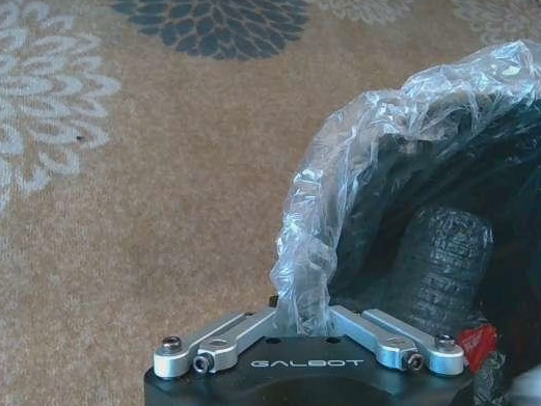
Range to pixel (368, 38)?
82.6cm
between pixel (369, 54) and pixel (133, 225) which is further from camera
pixel (369, 54)
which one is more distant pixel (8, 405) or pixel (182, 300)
pixel (182, 300)
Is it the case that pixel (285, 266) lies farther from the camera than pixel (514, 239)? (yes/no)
no
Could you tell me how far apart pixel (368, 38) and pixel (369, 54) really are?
5.0cm
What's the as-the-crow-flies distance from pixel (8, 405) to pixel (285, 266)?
35.7cm
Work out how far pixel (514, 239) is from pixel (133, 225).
39.6cm
